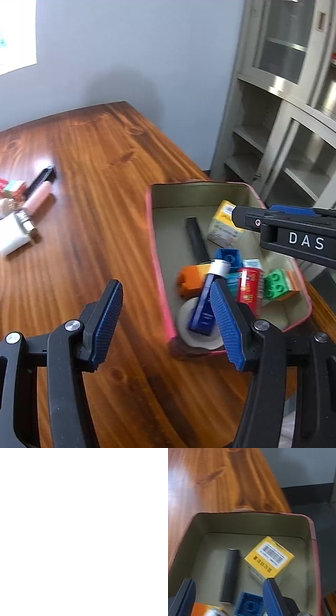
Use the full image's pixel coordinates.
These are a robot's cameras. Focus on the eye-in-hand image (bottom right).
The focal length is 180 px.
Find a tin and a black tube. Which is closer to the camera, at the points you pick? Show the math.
Tin: pixel (315, 547), depth ≈ 20.1 cm
Black tube: pixel (230, 575), depth ≈ 24.4 cm
Compare the depths: 20.1 < 24.4
Closer to the camera: tin
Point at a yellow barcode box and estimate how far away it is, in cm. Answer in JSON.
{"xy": [268, 561], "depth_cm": 20.7}
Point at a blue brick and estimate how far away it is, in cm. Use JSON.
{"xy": [250, 606], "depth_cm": 21.2}
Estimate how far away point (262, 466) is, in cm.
40.8
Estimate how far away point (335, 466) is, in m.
0.97
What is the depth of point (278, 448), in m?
0.88
